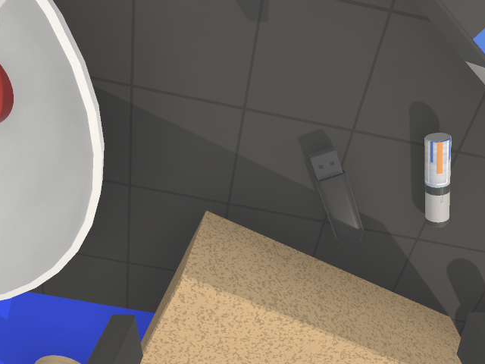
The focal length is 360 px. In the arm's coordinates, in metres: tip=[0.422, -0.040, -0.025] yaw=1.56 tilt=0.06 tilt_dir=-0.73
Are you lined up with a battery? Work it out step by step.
Battery: pixel (437, 179)
Spot straight below the gripper: (295, 215)
Error right in the image ~ 0.062 m
Error up in the image ~ 0.027 m
Image right, in the arm's axes = (cos(yaw), sin(yaw)) = (cos(1.56), sin(1.56)) = (0.011, 1.000)
Image up, in the arm's axes = (-sin(yaw), cos(yaw)) = (-1.000, 0.011)
Move = error right * image right + error up * image up = 0.062 * (0.011, 1.000) + 0.027 * (-1.000, 0.011) = (-0.026, 0.062) m
Target = tip + move = (0.422, -0.040) + (-0.026, 0.062) = (0.396, 0.022) m
Distance to move = sqrt((-0.026)**2 + 0.062**2) = 0.067 m
Lined up (within 0.02 m)? 0.067 >= 0.02, so no
